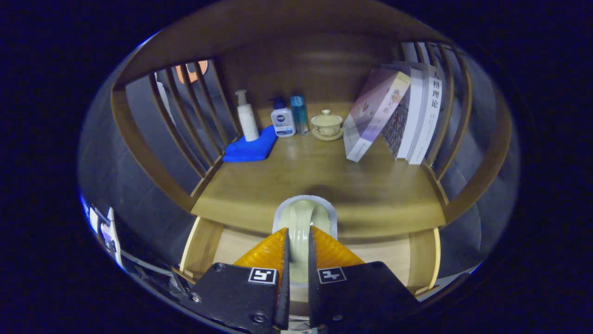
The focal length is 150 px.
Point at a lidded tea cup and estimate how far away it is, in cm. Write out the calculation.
Position in the image: (327, 125)
Endpoints: (312, 125), (341, 125)
Apparent span = 341 - 312 = 29 px
Real span ≈ 7.3 cm
Distance = focal length * real span / apparent span = 150 * 7.3 / 29 = 37.8 cm
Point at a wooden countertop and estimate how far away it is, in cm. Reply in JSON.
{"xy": [370, 185], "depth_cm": 25.8}
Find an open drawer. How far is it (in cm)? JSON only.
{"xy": [231, 248], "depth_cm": 30.2}
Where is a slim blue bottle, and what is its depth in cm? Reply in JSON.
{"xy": [299, 113], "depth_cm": 37.9}
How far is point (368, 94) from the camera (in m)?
0.271
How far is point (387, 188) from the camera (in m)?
0.245
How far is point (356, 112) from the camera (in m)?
0.327
